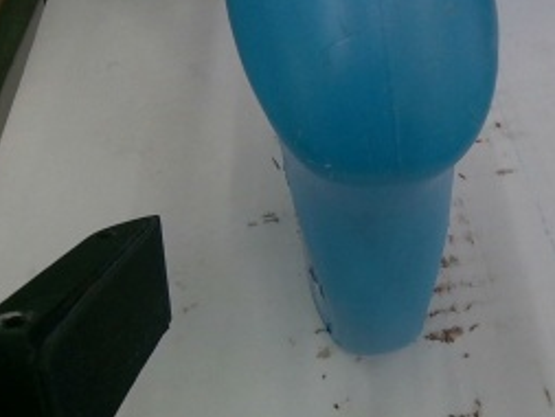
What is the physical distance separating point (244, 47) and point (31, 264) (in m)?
0.215

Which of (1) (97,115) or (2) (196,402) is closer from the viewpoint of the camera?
(2) (196,402)

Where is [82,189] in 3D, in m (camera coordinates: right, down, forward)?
(-0.106, -0.010, 0.278)

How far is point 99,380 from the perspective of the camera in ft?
0.249

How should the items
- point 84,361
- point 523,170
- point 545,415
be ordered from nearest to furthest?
point 84,361 → point 545,415 → point 523,170

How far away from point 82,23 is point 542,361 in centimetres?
35.9

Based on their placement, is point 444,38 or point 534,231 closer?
point 444,38

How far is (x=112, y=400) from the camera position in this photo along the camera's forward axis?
0.262 ft

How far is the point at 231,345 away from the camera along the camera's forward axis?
0.717 feet

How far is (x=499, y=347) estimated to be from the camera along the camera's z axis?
19.6 centimetres

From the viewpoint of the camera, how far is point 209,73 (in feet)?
1.016

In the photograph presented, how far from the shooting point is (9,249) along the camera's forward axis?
0.873ft

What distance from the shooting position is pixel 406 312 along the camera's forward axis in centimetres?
15.6

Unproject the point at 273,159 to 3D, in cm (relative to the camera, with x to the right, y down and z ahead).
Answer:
(-0.1, -2.7, 26.7)

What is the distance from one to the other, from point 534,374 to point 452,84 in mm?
162

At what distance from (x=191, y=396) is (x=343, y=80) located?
0.570 ft

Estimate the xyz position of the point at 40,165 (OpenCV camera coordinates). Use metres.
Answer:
(-0.135, -0.025, 0.293)

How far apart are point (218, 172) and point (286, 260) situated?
0.221ft

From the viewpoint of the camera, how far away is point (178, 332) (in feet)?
0.743

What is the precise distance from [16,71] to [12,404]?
5.080ft

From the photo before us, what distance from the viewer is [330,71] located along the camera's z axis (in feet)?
0.257

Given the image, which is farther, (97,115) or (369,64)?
(97,115)

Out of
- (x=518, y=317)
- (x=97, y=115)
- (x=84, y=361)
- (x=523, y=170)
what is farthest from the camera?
(x=97, y=115)
